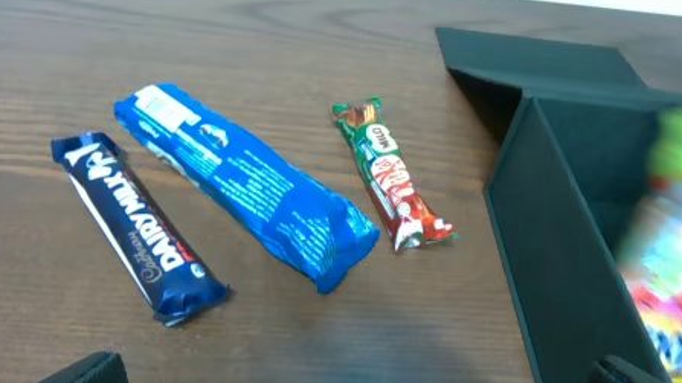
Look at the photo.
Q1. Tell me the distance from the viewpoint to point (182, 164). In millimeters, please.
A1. 288

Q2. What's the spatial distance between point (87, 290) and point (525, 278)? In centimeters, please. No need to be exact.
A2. 23

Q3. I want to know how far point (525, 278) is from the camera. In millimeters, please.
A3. 269

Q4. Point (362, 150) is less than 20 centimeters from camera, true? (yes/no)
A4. no

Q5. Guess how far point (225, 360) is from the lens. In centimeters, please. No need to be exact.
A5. 23

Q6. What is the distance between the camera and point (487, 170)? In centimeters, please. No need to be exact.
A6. 36

